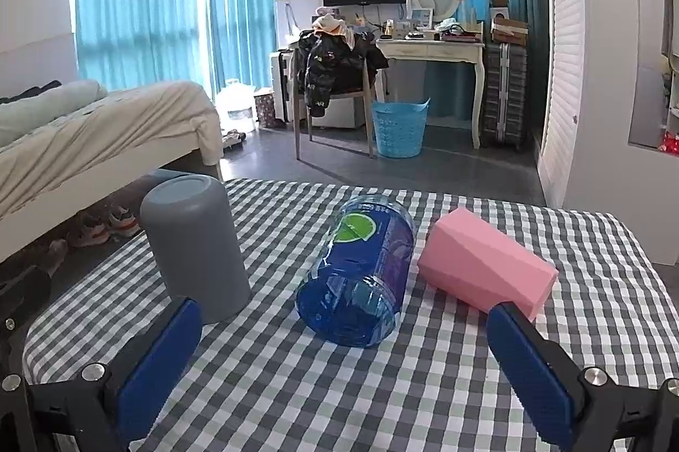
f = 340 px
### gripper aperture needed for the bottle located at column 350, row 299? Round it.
6 centimeters

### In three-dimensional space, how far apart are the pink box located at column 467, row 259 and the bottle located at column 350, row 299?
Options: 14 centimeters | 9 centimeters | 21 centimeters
9 centimeters

